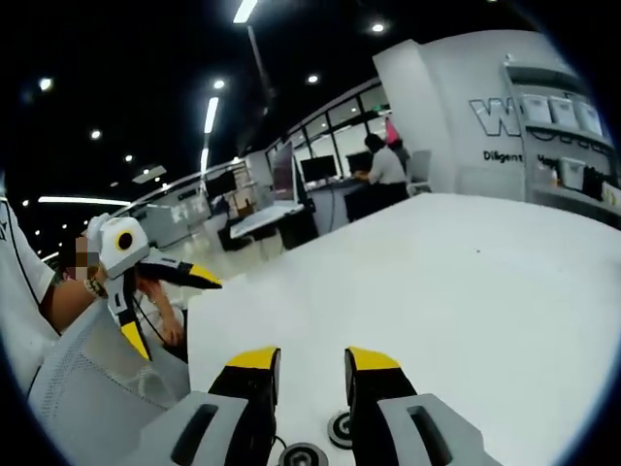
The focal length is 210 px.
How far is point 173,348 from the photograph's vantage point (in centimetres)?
55.3

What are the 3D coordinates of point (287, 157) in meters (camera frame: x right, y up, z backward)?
(-0.090, 0.322, -0.678)

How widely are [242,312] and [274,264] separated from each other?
21.2 cm

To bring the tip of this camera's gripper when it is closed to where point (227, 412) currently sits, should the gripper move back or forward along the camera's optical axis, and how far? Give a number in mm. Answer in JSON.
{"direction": "back", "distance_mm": 82}

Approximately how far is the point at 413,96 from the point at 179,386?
2703 mm

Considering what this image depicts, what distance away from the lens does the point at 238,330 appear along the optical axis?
331 mm

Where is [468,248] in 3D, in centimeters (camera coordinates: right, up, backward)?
(35.8, 0.0, -37.5)

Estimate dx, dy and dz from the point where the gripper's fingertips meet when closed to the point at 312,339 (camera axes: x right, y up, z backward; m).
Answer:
(-0.004, -0.071, -0.153)

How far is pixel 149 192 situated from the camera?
4063 mm

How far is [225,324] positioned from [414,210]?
759 mm

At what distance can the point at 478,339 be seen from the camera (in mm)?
176

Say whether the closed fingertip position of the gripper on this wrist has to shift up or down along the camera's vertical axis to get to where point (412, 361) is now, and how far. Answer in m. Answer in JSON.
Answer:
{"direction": "down", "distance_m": 0.071}

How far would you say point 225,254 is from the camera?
3.532 meters

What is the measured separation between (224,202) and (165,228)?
92.90 inches

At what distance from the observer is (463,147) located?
1.543 meters

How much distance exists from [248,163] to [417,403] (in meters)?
5.412

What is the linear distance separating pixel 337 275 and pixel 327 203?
1.841 metres

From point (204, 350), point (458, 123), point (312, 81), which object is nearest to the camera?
point (204, 350)

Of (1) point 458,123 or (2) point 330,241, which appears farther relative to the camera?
(1) point 458,123

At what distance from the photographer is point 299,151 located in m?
4.808

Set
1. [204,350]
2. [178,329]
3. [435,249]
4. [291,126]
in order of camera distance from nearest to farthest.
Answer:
[204,350]
[435,249]
[178,329]
[291,126]

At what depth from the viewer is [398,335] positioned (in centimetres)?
23.9

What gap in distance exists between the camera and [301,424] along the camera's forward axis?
154 millimetres

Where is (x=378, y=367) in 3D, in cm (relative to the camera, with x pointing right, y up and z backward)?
(3.0, -5.5, -7.9)

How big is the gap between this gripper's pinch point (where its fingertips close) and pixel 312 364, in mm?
138

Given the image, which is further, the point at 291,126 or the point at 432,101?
the point at 291,126

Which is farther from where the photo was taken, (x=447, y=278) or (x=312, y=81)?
(x=312, y=81)
